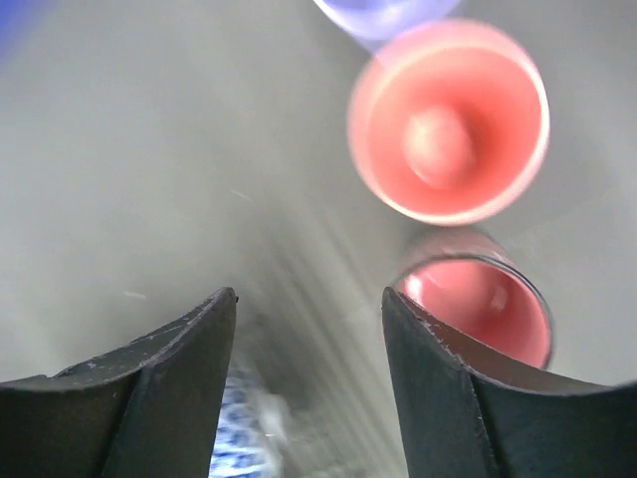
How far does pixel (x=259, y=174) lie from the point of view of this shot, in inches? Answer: Around 13.8 inches.
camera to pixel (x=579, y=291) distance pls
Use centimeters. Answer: Around 29.0 centimeters.
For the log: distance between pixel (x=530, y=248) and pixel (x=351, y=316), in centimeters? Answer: Around 15.4 centimeters.
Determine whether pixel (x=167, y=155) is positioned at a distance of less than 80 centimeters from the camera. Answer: Yes.
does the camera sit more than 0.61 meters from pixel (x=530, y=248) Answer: No.
